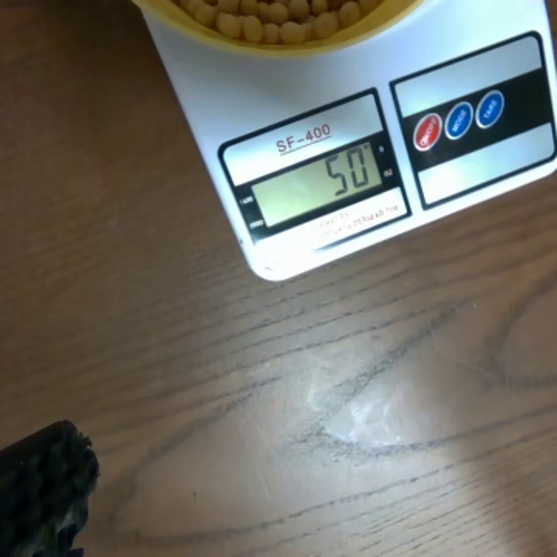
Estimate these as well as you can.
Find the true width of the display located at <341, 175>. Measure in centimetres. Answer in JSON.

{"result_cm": 1.8}

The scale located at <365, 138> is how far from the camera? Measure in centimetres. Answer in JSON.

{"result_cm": 20.5}

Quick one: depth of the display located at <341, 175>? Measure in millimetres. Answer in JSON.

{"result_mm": 207}

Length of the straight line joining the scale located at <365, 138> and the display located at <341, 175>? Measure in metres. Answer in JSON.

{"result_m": 0.018}

